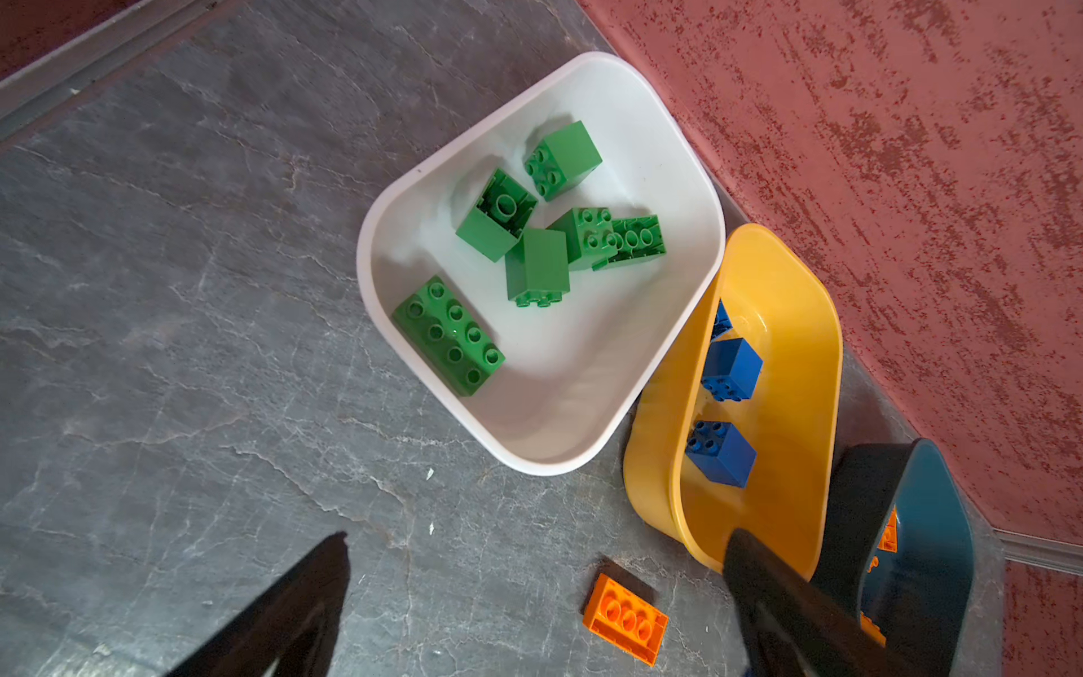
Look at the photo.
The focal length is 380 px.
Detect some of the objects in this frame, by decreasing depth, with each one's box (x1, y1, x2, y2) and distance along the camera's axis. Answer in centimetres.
- dark blue plastic bin: [811, 439, 974, 677], 41.3 cm
- yellow plastic bin: [624, 224, 843, 579], 37.0 cm
- blue toy block: [701, 338, 763, 402], 31.5 cm
- green toy block: [592, 215, 666, 271], 30.3 cm
- blue toy block: [686, 421, 756, 489], 29.7 cm
- white plastic bin: [357, 52, 725, 475], 27.8 cm
- green toy block: [524, 121, 602, 201], 26.6 cm
- orange toy block: [584, 574, 668, 667], 26.4 cm
- green toy block: [548, 208, 617, 270], 25.6 cm
- green toy block: [505, 228, 570, 307], 24.2 cm
- green toy block: [456, 168, 538, 262], 23.1 cm
- green toy block: [392, 276, 505, 397], 21.8 cm

